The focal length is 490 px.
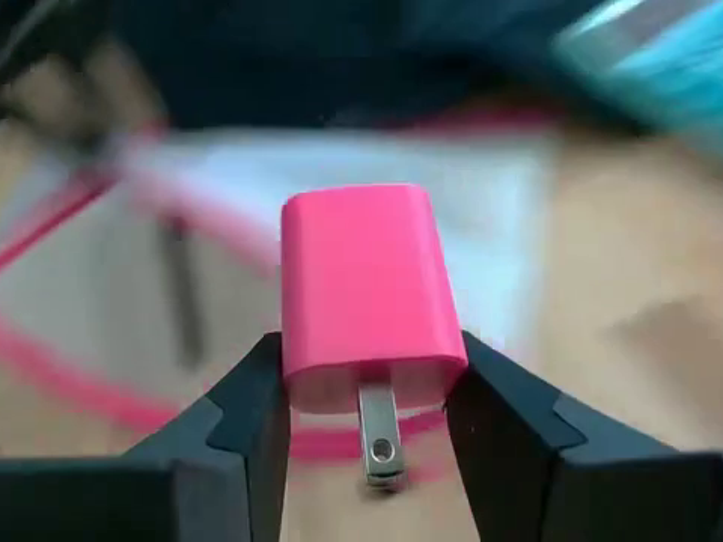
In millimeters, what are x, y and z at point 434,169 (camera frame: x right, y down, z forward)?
(47, -67, 326)

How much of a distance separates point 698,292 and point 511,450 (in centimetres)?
23.3

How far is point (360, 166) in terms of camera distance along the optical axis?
33.8 cm

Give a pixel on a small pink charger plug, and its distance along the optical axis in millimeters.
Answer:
[369, 292], 88 millimeters

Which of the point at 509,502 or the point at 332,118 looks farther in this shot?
the point at 332,118

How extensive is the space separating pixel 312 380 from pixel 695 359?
8.95 inches

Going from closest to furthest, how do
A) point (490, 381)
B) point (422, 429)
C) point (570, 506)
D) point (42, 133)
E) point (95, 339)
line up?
point (570, 506), point (490, 381), point (42, 133), point (422, 429), point (95, 339)

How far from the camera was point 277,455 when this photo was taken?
0.078 meters

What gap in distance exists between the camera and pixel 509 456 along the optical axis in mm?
74

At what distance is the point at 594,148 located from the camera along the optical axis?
0.311m

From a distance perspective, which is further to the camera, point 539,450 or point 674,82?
point 674,82

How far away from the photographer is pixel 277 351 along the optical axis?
93mm

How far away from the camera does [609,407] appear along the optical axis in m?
0.235

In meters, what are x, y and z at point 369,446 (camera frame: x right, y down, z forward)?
(0.001, 0.030, 0.083)

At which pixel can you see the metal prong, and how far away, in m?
(378,429), 0.084 m

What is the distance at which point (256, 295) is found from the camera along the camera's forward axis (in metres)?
0.303

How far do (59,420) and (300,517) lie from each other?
0.542 feet

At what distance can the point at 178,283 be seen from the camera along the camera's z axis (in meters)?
0.318
